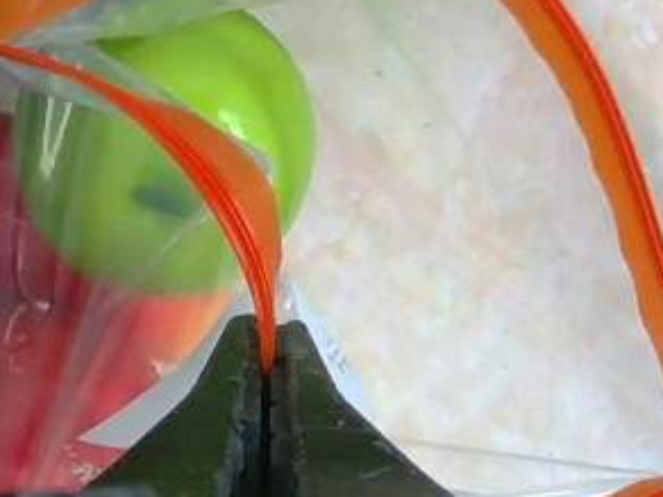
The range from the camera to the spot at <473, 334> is 16.4 in.
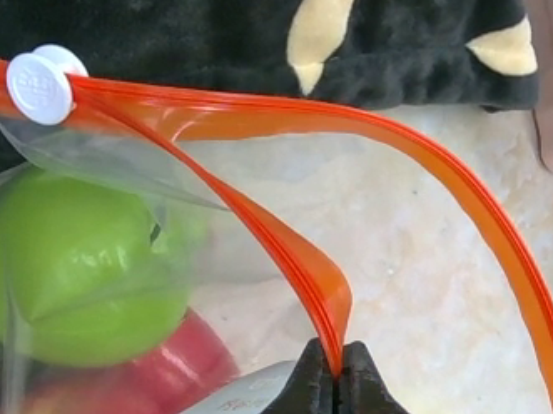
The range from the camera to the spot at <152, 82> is 11.8 in.
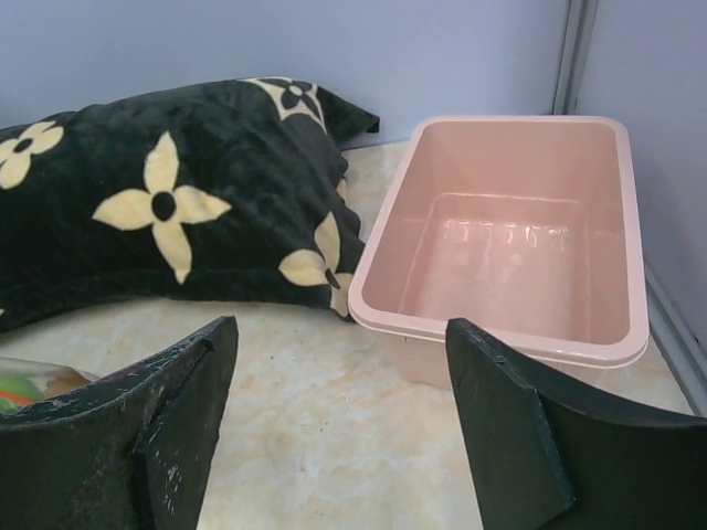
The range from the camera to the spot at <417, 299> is 19.6 in.
